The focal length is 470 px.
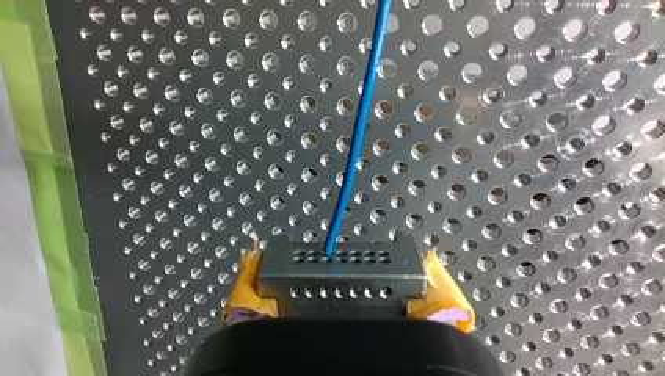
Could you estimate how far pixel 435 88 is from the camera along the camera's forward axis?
22.8cm

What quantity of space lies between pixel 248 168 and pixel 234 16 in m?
0.083

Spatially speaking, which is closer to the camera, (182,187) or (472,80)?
(472,80)

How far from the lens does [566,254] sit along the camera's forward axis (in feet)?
0.803

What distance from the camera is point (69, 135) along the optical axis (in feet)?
0.973

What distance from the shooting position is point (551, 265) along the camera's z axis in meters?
0.249

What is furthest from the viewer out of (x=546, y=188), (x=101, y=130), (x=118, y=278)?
(x=118, y=278)

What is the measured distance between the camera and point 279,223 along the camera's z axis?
0.283 meters

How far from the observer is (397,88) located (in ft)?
0.762

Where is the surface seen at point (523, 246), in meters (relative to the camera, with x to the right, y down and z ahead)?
(0.099, 0.024, 0.249)

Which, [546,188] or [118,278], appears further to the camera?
[118,278]

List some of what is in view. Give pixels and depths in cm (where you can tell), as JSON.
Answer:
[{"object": "perforated table", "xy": [548, 157], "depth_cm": 22.8}, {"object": "connector", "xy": [337, 271]}, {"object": "blue cable", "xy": [356, 133]}]

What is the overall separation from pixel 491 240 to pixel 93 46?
24.5cm

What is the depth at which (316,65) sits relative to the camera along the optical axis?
23.8 centimetres

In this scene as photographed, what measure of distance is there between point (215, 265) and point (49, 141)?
132 mm

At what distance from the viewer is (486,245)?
0.254 meters

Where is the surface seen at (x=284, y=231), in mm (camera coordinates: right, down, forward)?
(-30, 18, 287)

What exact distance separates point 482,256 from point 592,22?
0.405 feet
